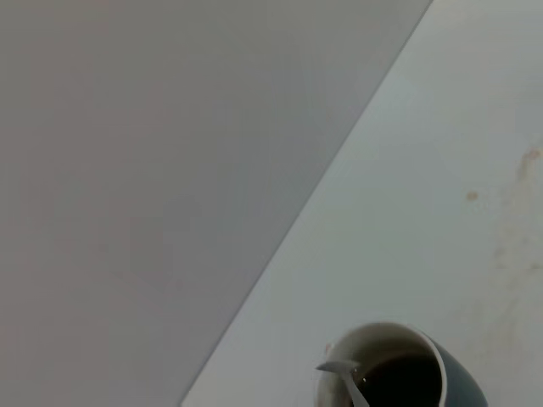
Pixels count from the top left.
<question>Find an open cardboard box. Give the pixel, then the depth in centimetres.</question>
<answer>not in the image</answer>
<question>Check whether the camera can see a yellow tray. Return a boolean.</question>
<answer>false</answer>
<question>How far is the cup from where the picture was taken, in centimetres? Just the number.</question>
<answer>35.8</answer>
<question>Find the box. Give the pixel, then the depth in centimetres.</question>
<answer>not in view</answer>
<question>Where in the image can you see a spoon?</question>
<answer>column 346, row 380</answer>
